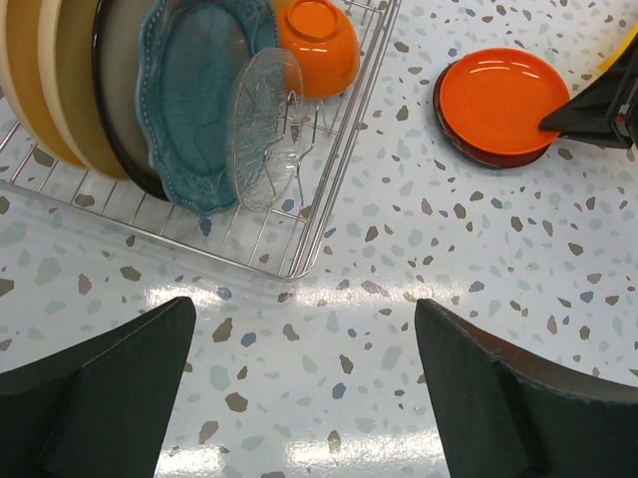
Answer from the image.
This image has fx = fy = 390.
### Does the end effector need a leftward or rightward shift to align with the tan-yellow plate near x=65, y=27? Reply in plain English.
Hmm, left.

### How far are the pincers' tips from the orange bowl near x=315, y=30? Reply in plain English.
Something like 340mm.

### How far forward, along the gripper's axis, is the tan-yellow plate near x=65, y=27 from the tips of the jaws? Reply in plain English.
169mm in the pointing direction.

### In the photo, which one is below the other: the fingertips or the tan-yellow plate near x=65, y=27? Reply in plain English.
The fingertips appear below the tan-yellow plate near x=65, y=27 in the photo.

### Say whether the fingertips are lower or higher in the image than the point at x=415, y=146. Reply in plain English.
In the image, the fingertips appear lower than the point at x=415, y=146.

